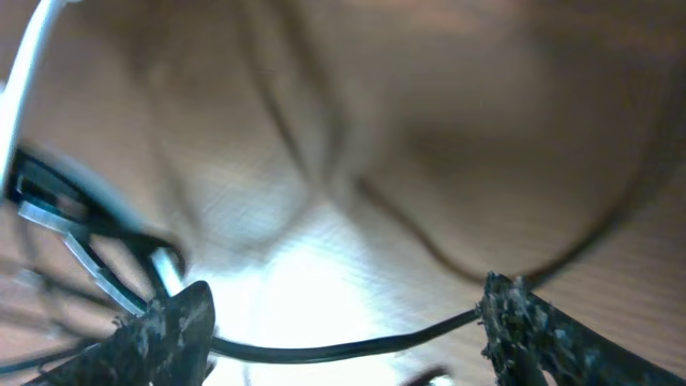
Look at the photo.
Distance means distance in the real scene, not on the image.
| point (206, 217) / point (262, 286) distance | 4.6 cm |
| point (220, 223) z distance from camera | 17.7 cm |
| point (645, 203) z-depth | 14.7 cm |
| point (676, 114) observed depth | 14.5 cm |
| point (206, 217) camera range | 17.8 cm |
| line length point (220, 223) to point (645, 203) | 19.5 cm |
